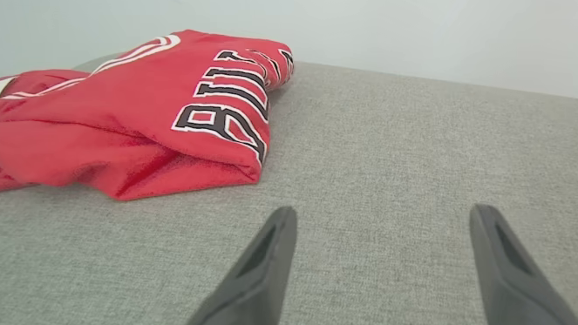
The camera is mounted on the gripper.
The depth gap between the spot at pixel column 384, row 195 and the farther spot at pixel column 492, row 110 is 10 centimetres.
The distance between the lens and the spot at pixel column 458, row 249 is 20 centimetres.
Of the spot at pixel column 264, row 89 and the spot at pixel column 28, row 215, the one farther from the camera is the spot at pixel column 264, row 89.
